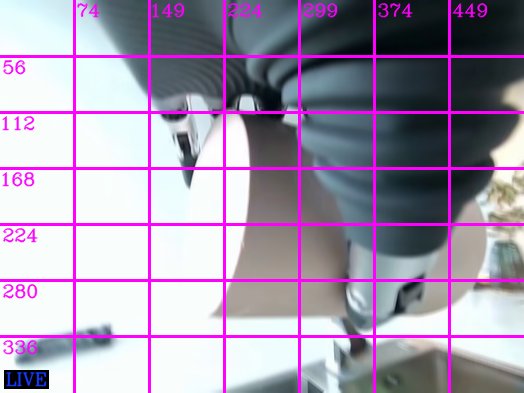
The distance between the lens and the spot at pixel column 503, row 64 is 0.04 m.
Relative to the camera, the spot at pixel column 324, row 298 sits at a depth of 0.10 m.
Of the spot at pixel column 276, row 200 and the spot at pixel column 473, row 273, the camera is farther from the spot at pixel column 473, row 273.
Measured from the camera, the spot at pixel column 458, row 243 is 0.11 m away.
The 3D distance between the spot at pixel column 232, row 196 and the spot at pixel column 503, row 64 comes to 0.07 m.
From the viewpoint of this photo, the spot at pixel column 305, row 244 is 0.09 m away.
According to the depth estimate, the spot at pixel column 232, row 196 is 0.09 m from the camera.
